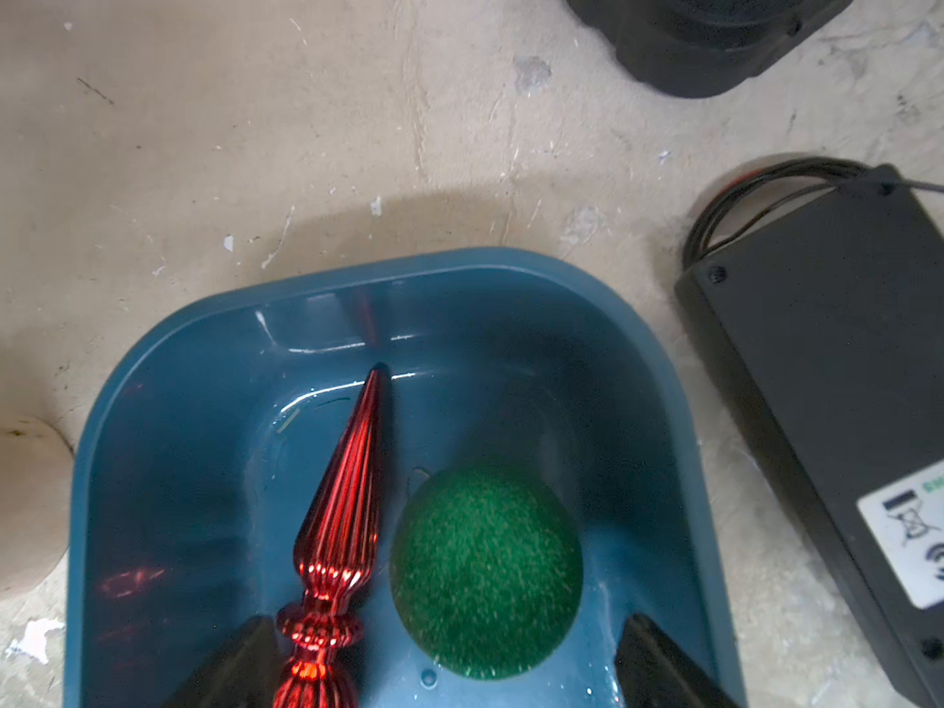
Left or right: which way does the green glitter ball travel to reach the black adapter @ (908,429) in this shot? right
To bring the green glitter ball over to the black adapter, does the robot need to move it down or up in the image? up
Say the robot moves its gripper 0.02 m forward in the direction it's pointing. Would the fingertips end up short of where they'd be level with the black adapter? yep
